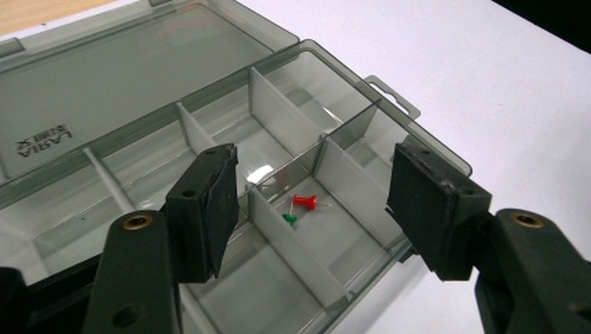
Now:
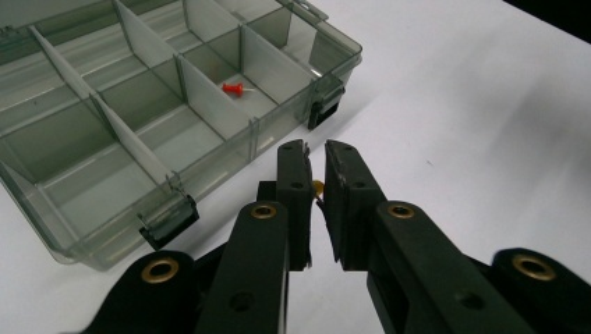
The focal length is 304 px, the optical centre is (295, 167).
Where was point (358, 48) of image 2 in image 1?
[468, 168]
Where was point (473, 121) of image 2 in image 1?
out of view
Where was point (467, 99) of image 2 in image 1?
[583, 208]
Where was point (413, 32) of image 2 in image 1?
[505, 111]
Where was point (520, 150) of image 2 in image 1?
out of view
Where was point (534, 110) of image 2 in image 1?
out of view
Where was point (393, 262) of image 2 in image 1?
on the gripper
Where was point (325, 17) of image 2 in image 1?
[417, 114]
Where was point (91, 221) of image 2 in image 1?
out of view
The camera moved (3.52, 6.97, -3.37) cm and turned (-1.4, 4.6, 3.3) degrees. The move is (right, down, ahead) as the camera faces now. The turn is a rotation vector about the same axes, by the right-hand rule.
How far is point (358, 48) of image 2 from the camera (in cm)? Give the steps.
Same point in image 1: (468, 168)
Lens distortion: small
Without the rotation = (468, 168) rotated by (1.4, -4.6, -3.3) degrees = (437, 152)
Parallax in y = 152 - 48 = 104 px
Pixels from centre = 152 - 167 = -15 px
Depth = (focal length · move down - pixels from centre · move ahead) / parallax = (304 · 6.97 - (-15) · (-3.37)) / 104 = (2118.88 - 50.55) / 104 = 2068.33 / 104 = 19.9 cm
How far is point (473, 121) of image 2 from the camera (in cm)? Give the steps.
Same point in image 1: out of view, so can't triangulate
Depth ≈ 24.3 cm
